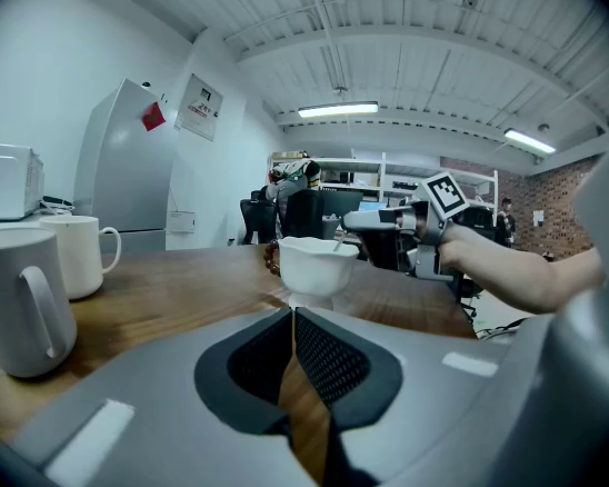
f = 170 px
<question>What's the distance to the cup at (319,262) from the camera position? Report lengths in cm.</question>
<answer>Depth: 20 cm.</answer>
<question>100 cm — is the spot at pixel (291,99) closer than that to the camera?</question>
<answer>nope</answer>
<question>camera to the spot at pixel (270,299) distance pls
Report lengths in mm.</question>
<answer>Depth: 269 mm.</answer>
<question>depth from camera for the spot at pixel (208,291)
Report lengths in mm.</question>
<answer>Somewhere near 257 mm.</answer>
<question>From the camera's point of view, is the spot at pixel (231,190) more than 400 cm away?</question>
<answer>nope</answer>
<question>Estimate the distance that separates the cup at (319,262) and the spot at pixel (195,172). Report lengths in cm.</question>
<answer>Estimated: 176 cm.</answer>
